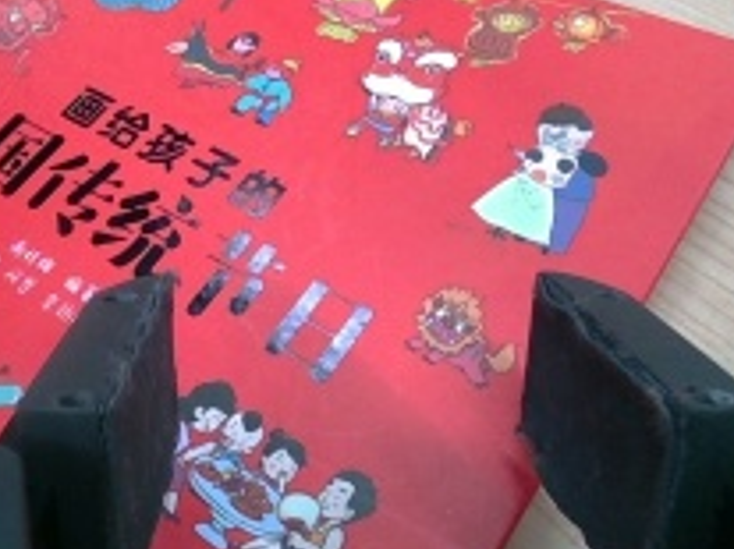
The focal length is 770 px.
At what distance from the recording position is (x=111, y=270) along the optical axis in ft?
0.438

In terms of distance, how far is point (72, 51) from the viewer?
0.165m

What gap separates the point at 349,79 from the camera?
0.153 m

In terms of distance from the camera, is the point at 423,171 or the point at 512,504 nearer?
the point at 512,504

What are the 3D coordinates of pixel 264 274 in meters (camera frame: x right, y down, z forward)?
(-0.018, 0.000, 0.131)

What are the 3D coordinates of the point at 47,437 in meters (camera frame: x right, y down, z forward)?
(-0.028, 0.014, 0.066)

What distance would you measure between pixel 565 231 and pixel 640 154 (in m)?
0.021

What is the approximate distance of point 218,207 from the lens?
0.139 metres

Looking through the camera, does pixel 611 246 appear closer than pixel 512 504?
No

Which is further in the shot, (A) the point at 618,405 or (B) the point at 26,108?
(B) the point at 26,108

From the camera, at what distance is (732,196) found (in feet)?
0.476

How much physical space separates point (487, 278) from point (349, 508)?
4.3 cm

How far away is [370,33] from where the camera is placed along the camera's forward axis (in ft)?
0.521

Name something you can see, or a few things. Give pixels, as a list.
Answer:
- red picture book [125, 270]

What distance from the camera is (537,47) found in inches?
6.02

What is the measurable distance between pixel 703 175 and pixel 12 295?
0.398 ft

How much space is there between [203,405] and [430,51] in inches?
3.28

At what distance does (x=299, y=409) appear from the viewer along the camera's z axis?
11.8 cm
